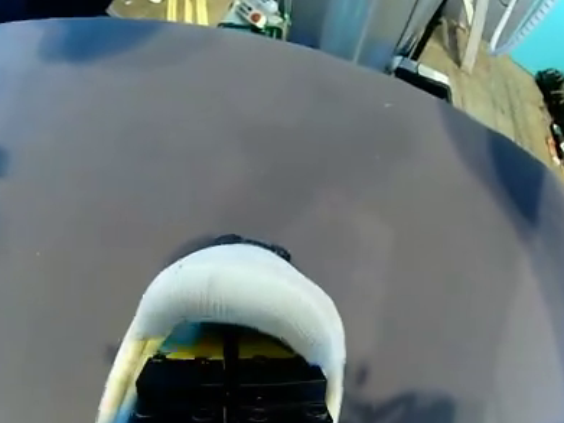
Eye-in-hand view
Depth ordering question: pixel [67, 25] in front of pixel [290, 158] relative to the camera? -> No
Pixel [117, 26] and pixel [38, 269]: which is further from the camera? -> pixel [117, 26]
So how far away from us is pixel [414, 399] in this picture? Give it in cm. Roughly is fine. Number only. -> 16
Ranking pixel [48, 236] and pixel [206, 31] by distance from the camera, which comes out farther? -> pixel [206, 31]
